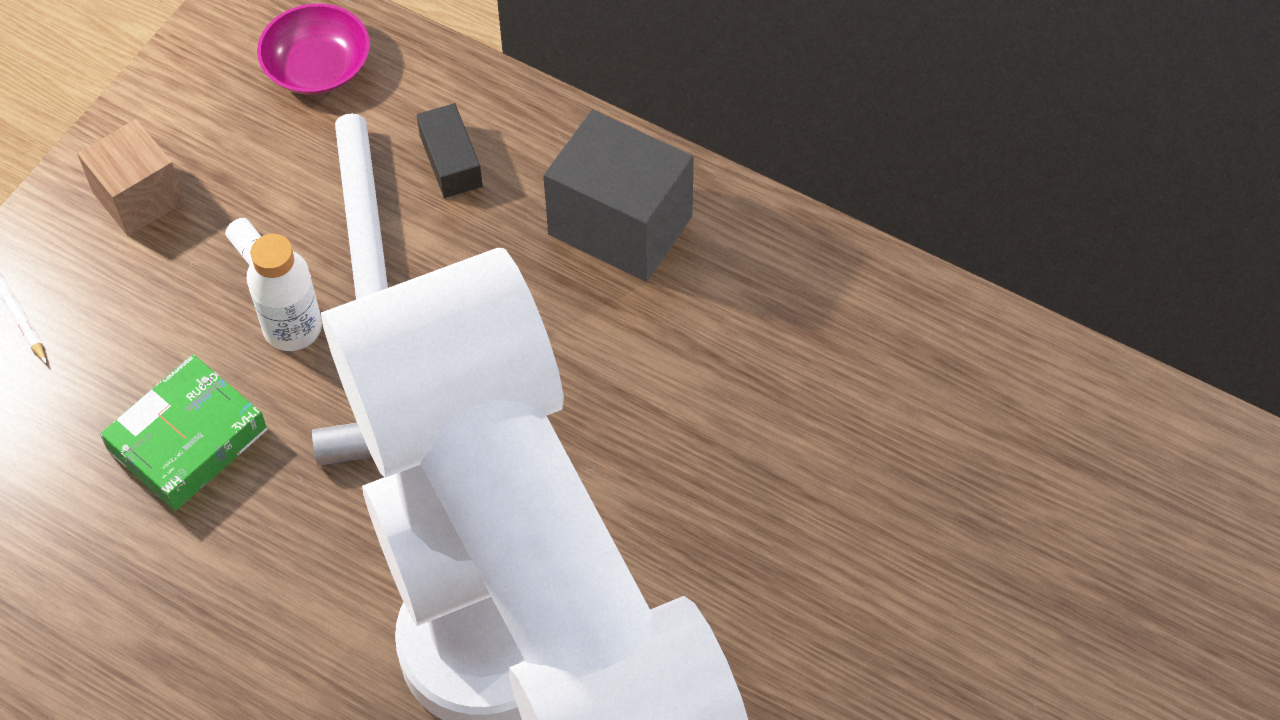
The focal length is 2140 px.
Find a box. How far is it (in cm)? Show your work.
Location: (184, 432)
Opposite edges: (135, 474), (232, 388)
Apparent span = sqrt((232 - 135)**2 + (474 - 388)**2) = 130 px
Actual span ~ 9.4 cm
Distance from the camera = focal length * actual span / apparent span = 2140 * 9.4 / 130 = 154.7 cm
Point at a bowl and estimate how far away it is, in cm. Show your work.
Location: (313, 48)
Opposite edges: (265, 73), (362, 24)
Apparent span = sqrt((362 - 265)**2 + (73 - 24)**2) = 109 px
Actual span ~ 8.9 cm
Distance from the camera = focal length * actual span / apparent span = 2140 * 8.9 / 109 = 174.7 cm
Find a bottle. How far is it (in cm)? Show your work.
Location: (283, 294)
Opposite edges: (253, 300), (311, 283)
Apparent span = sqrt((311 - 253)**2 + (300 - 283)**2) = 60 px
Actual span ~ 4.3 cm
Distance from the camera = focal length * actual span / apparent span = 2140 * 4.3 / 60 = 153.4 cm
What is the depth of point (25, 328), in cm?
162.2
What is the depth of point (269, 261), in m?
1.538
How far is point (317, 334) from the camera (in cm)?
162.4
